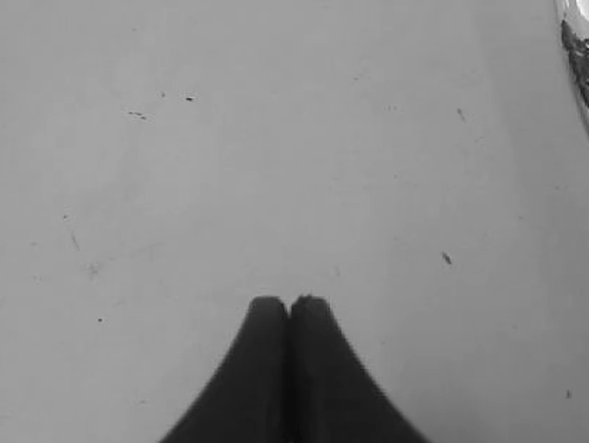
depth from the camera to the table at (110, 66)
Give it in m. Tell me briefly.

Somewhere near 0.327 meters.

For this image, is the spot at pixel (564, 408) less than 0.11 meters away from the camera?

no

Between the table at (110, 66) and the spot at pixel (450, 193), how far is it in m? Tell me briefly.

approx 0.168 meters

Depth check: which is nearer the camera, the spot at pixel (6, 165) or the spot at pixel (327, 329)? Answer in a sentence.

The nearer one is the spot at pixel (327, 329).

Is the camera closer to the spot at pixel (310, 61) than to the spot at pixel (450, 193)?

no

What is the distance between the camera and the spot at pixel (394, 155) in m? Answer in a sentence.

It's 0.292 meters away.

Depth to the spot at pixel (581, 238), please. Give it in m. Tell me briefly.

Somewhere near 0.268 meters.

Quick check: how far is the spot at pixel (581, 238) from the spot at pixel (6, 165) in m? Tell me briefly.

Approximately 0.230 meters.

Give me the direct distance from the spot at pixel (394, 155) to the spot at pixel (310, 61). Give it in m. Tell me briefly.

Roughly 0.069 meters in a straight line.

